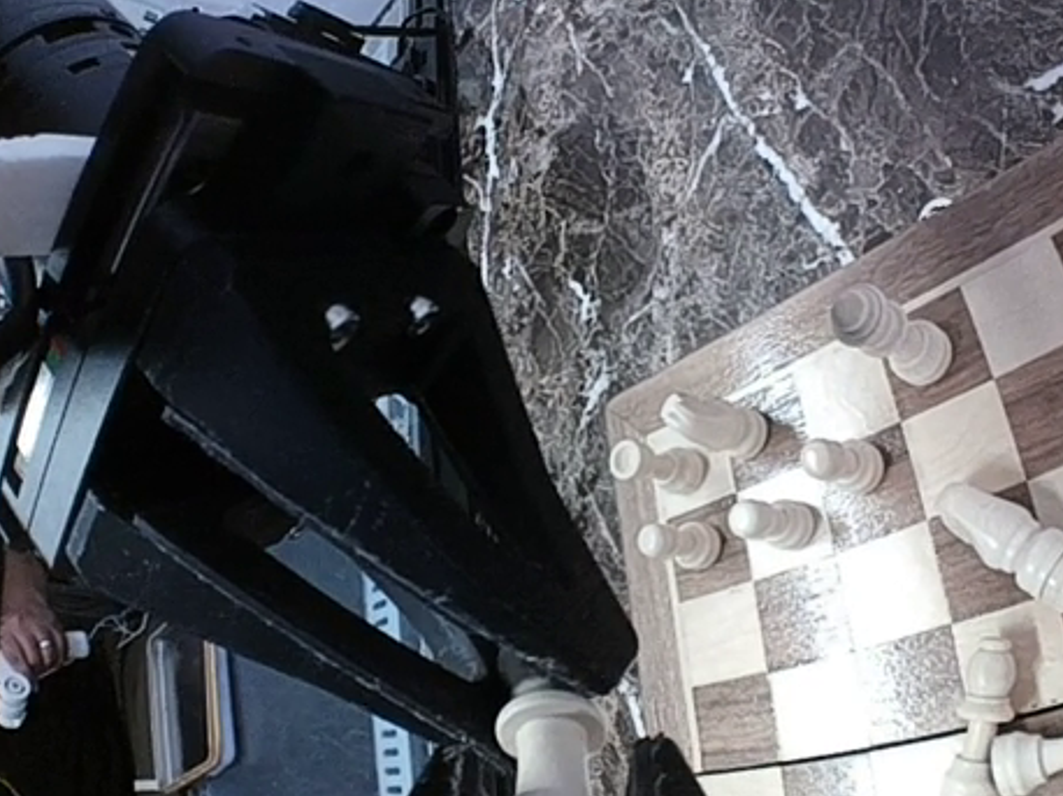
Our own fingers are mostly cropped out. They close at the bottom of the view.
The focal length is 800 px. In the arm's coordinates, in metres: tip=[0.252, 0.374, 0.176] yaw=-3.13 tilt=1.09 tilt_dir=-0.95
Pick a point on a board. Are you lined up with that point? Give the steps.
Board: at (797, 660)
Spot straight below the gripper: (554, 775)
Gap right in the image ≈ -0.048 m (measured in the arm's xy plane; from this camera angle, the point appears right of the landing spot)
Gap up in the image ≈ 0.013 m
Image right, in the arm's axes = (cos(yaw), sin(yaw)) = (cos(-3.13), sin(-3.13)) = (-1.000, -0.012)
Image up, in the arm's axes = (-sin(yaw), cos(yaw)) = (0.012, -1.000)
Move = gap right × image right + gap up × image up = -0.048 × (-1.000, -0.012) + 0.013 × (0.012, -1.000) = (0.048, -0.012) m
Goal = tip + move = (0.252, 0.374) + (0.048, -0.012) = (0.300, 0.362) m
Length of the move = √(0.048² + (-0.012)²) = 0.049 m
Lined up (within 0.02 m)? 0.049 ≥ 0.02, so no
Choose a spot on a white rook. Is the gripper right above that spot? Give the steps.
White rook: at (729, 428)
Spot straight below the gripper: (554, 775)
Gap right in the image ≈ -0.055 m (measured in the arm's xy plane; from this camera angle, the point appears right of the landing spot)
Gap up in the image ≈ 0.084 m
Image right, in the arm's axes = (cos(yaw), sin(yaw)) = (cos(-3.13), sin(-3.13)) = (-1.000, -0.012)
Image up, in the arm's axes = (-sin(yaw), cos(yaw)) = (0.012, -1.000)
Move = gap right × image right + gap up × image up = -0.055 × (-1.000, -0.012) + 0.084 × (0.012, -1.000) = (0.056, -0.083) m
Goal = tip + move = (0.252, 0.374) + (0.056, -0.083) = (0.308, 0.291) m
Length of the move = √(0.056² + (-0.083)²) = 0.100 m
Lined up (within 0.02 m)? 0.100 ≥ 0.02, so no
